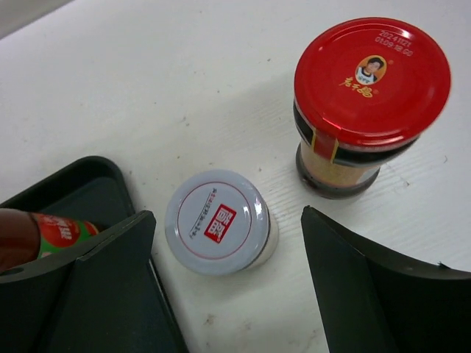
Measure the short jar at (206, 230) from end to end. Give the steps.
Physical size ≈ 6.0 cm
Endpoints: (171, 248), (264, 201)
Size in the image = √((264 - 171)² + (248 - 201)²) = 104 px
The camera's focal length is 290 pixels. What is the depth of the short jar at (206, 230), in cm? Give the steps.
Depth = focal length × physical size / size in the image = 290 × 6.0 / 104 = 16.7 cm
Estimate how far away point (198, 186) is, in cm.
17.4
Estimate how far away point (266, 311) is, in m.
0.237
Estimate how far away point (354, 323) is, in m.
0.084
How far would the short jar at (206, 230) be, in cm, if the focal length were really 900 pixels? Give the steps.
Depth = focal length × physical size / size in the image = 900 × 6.0 / 104 = 51.9 cm
